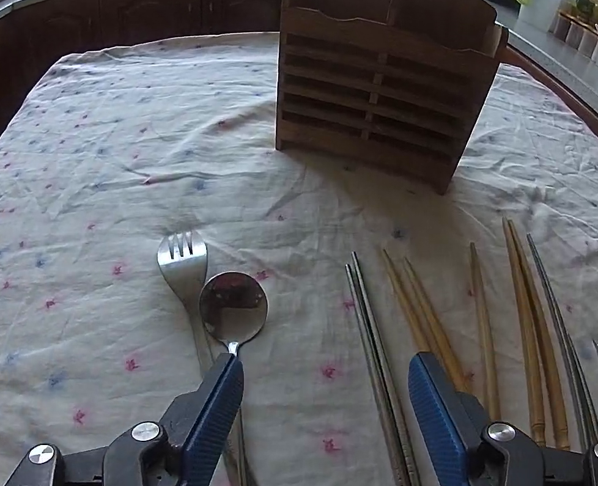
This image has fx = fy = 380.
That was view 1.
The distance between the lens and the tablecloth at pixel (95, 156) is 28 centimetres.
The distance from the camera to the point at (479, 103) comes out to 22 centimetres.
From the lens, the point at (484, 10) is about 22 centimetres away.
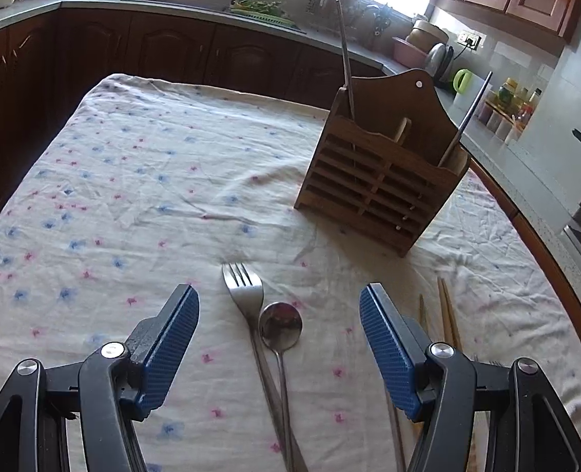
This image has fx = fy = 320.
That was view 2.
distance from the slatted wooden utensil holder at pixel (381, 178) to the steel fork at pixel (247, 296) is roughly 17 centimetres
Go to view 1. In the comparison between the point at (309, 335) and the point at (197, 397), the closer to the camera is the point at (197, 397).
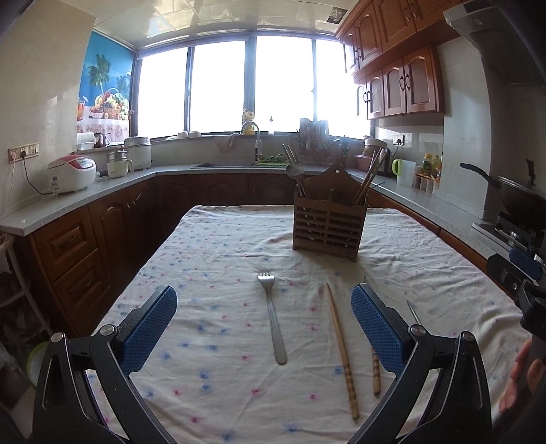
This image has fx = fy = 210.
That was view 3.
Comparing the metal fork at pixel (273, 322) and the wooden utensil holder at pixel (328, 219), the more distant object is the wooden utensil holder.
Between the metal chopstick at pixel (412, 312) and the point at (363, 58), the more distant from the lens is the point at (363, 58).
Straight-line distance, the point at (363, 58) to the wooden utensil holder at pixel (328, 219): 164 centimetres.
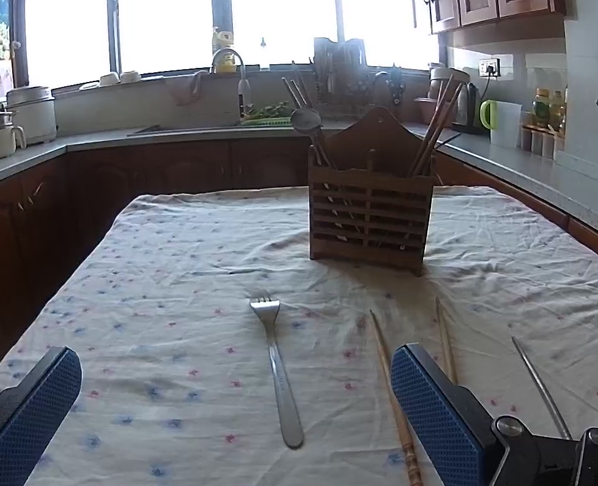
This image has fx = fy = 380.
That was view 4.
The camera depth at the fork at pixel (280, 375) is 28 centimetres.
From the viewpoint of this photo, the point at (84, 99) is 175 centimetres away.
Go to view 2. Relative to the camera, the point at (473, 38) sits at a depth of 126 centimetres.
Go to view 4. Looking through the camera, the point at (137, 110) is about 180 centimetres away.
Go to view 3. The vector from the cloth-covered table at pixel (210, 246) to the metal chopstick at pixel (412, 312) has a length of 41 centimetres.
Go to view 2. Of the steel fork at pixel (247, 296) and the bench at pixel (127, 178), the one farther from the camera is the bench.
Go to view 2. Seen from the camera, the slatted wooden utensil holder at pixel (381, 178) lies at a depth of 30 centimetres.
